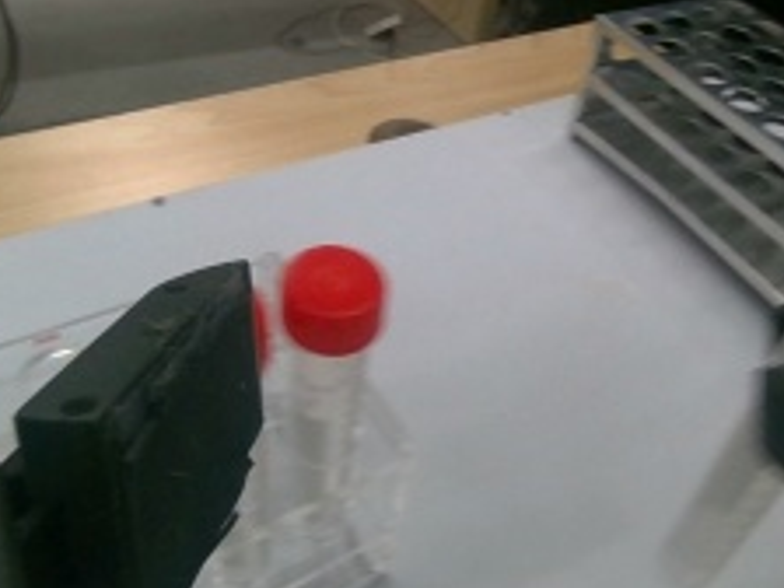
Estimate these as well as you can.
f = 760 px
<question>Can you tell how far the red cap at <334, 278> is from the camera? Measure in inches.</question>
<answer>Estimated at 5.8 in.</answer>
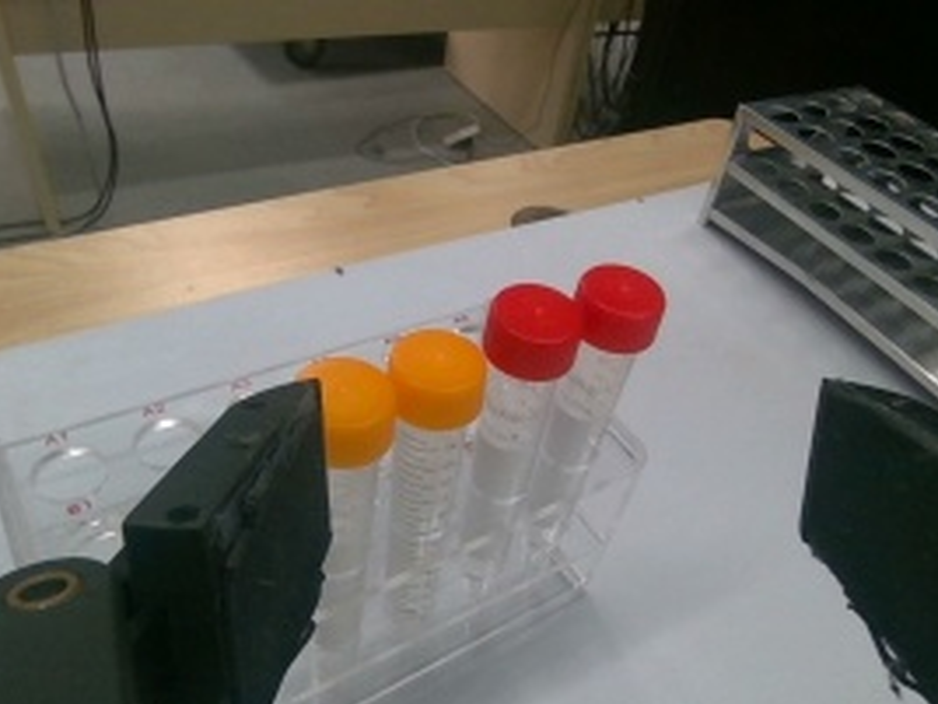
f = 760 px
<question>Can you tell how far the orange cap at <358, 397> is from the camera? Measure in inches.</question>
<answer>Estimated at 5.7 in.</answer>
